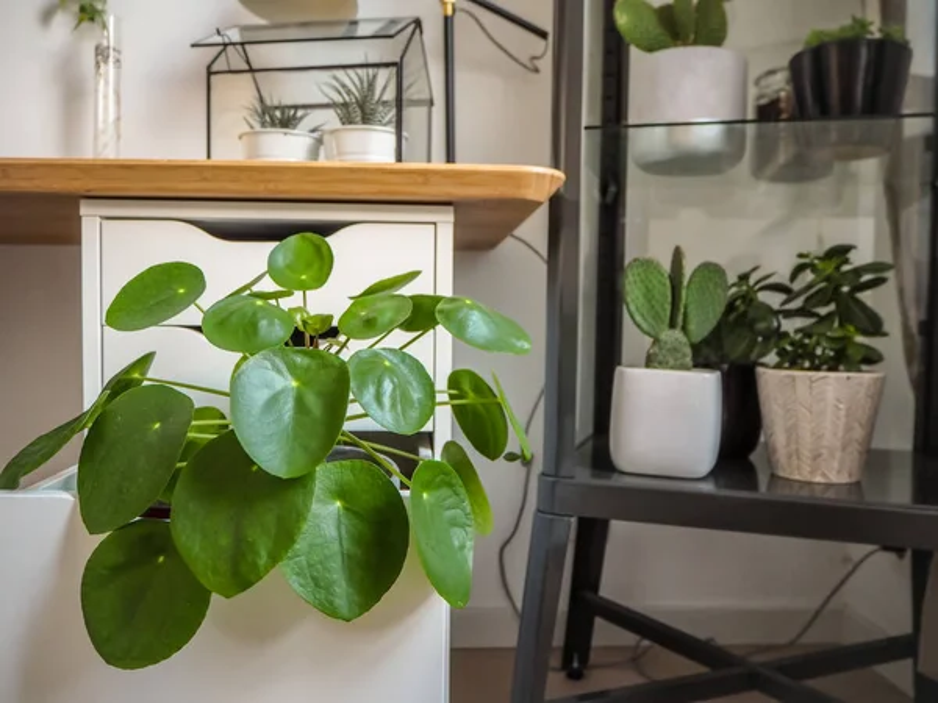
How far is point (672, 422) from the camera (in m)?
0.96
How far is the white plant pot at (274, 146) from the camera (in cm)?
105.5
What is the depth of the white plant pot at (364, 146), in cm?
104.1
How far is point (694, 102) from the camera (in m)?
1.06
